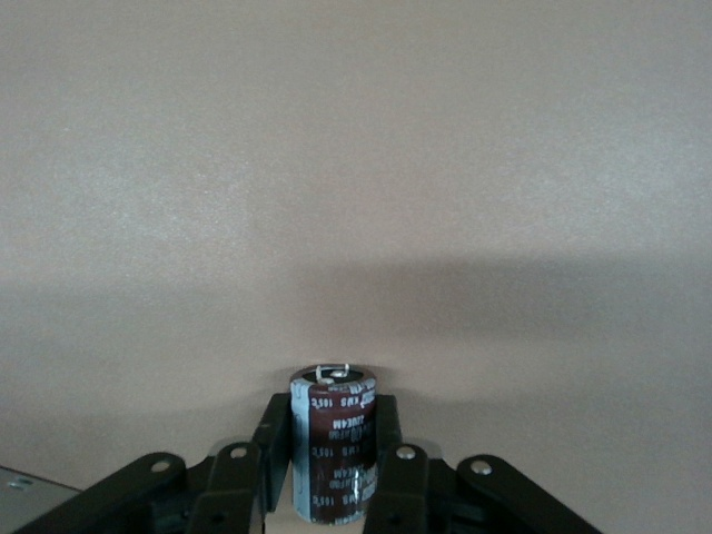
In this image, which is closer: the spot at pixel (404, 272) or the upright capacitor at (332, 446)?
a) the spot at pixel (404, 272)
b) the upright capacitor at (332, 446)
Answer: b
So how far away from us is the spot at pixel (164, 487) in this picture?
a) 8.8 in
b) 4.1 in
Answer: b
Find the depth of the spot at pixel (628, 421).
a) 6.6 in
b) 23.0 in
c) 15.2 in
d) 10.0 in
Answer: a
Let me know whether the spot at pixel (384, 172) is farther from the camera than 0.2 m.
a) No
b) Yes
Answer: a
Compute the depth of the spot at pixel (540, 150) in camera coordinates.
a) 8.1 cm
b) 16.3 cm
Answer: b
